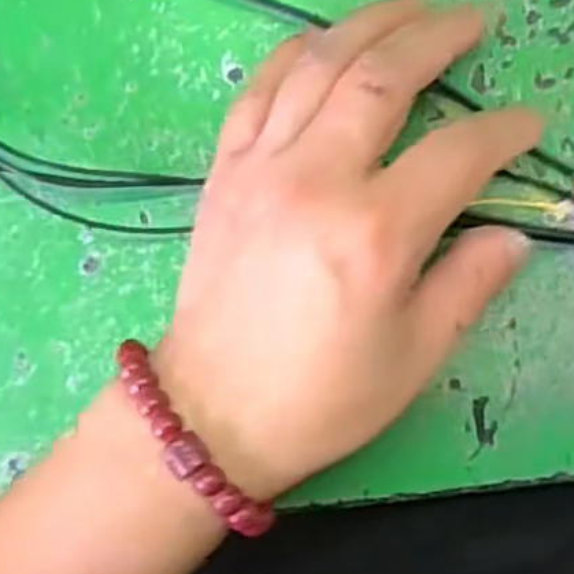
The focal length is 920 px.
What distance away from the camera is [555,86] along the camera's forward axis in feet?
0.904

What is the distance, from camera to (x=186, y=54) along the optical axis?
0.287m

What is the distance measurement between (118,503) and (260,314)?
63 millimetres

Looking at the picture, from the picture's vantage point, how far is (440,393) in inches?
11.52

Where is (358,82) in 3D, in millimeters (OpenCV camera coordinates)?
(19, -54, 242)

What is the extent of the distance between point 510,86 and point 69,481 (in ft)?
0.566

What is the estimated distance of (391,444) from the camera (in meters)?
0.299

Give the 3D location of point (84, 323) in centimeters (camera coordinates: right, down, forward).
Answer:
(-6.7, 1.2, 30.6)

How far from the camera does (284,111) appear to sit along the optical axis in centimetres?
25.2

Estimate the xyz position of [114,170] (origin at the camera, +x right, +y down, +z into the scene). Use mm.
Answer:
(-55, -37, 294)

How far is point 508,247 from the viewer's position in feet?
0.866

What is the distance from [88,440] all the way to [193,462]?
35mm

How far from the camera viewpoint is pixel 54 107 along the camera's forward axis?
29.5 centimetres

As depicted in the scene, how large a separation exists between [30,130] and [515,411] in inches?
7.03

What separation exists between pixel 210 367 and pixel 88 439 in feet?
0.134

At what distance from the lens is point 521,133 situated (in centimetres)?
25.5

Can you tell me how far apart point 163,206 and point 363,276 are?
92 millimetres

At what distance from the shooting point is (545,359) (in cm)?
28.7
